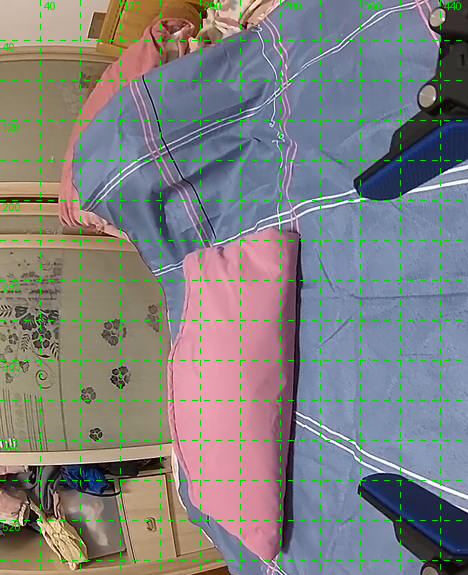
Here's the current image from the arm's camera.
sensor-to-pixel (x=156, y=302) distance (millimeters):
1228
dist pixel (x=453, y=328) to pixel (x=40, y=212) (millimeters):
1322
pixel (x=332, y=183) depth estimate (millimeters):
419
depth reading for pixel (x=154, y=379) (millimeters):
1171
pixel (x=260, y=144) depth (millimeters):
632
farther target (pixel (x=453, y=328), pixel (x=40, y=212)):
pixel (x=40, y=212)
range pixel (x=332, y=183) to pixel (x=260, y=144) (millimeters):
274
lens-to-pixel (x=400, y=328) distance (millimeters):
313
